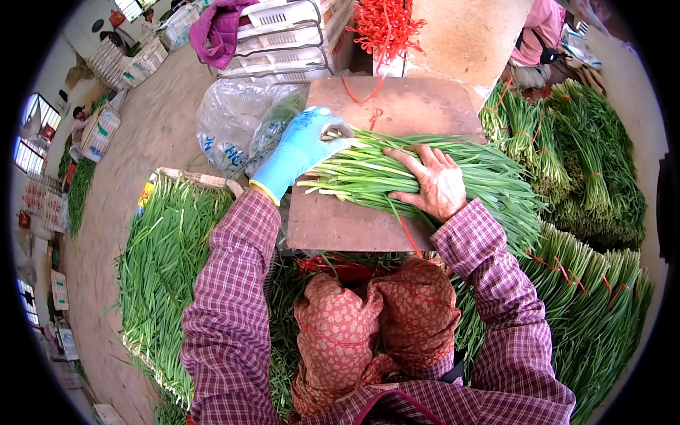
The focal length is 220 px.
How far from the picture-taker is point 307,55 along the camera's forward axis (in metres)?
0.55

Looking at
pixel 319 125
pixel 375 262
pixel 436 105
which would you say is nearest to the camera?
pixel 319 125

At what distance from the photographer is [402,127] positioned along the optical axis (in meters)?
0.43

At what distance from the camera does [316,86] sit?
1.620ft

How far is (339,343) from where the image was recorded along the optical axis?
28.9 centimetres

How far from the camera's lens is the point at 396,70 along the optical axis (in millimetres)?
509

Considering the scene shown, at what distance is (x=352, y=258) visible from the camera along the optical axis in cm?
67.7

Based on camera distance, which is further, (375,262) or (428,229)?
(375,262)

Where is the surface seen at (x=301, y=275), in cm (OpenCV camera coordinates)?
(-13.5, 22.2, 68.3)

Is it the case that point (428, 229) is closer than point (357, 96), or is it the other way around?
point (428, 229)

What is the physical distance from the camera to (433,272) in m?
0.41

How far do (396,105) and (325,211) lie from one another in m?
0.29

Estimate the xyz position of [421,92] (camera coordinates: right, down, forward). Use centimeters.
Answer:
(19.7, -28.7, 45.9)

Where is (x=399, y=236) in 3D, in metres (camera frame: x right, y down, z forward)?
(0.099, 0.050, 0.366)

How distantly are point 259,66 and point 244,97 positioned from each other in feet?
0.40

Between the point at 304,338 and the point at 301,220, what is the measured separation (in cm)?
21.5

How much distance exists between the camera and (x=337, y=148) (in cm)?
30.7

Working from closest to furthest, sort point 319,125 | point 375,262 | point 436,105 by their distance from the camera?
point 319,125 < point 436,105 < point 375,262

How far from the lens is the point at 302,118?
0.27m

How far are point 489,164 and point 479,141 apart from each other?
3.24 inches

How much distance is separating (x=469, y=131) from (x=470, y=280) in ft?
1.06

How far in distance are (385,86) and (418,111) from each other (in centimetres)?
10.9

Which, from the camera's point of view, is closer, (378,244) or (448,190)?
(448,190)
